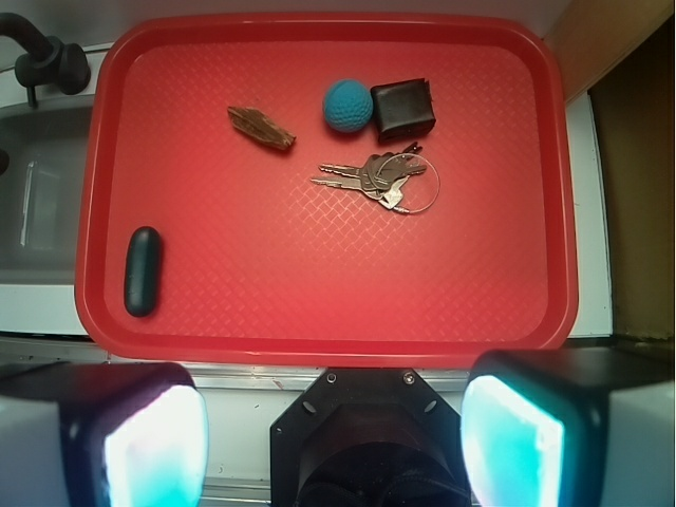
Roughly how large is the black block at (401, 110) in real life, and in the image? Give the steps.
True size ≈ 4.7 cm
Edge pixels: (374, 115), (431, 105)
Size in pixels = √((431 − 374)² + (115 − 105)²) = 58 px
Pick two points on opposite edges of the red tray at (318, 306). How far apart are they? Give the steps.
True size ≈ 40.6 cm
Edge pixels: (85, 191), (570, 191)
Size in pixels = 570 − 85 = 485 px
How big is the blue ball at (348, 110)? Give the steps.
True size ≈ 4.1 cm
Edge pixels: (348, 79), (348, 132)
Size in pixels = 132 − 79 = 53 px
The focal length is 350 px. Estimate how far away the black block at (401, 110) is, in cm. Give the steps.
Depth = focal length × true size / size in pixels = 350 × 4.7 / 58 = 28.4 cm
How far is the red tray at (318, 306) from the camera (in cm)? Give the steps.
Depth = focal length × true size / size in pixels = 350 × 40.6 / 485 = 29.3 cm
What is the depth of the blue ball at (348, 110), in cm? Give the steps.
Depth = focal length × true size / size in pixels = 350 × 4.1 / 53 = 27.1 cm
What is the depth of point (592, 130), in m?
0.297
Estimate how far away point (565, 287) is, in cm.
27.1
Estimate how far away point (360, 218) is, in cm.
29.1
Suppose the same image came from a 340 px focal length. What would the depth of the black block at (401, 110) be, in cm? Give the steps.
Depth = focal length × true size / size in pixels = 340 × 4.7 / 58 = 27.6 cm
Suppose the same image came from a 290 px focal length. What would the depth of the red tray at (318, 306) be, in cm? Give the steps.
Depth = focal length × true size / size in pixels = 290 × 40.6 / 485 = 24.3 cm
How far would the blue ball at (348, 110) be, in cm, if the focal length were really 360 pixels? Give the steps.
Depth = focal length × true size / size in pixels = 360 × 4.1 / 53 = 27.8 cm
